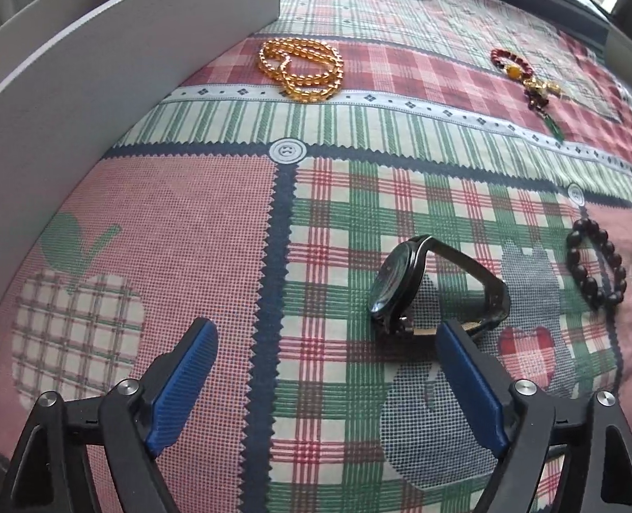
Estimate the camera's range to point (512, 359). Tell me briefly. Around 142 millimetres.
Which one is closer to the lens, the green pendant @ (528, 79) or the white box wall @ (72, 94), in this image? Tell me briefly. The white box wall is nearer.
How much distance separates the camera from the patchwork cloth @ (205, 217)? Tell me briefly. 166 millimetres from the camera.
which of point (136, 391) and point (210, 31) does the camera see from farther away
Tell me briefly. I think point (210, 31).
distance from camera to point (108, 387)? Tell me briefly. I'd say 123 millimetres.
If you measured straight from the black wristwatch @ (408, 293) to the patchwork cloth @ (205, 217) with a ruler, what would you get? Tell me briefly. Looks like 113 millimetres.
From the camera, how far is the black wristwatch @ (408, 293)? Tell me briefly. The depth is 126 millimetres.
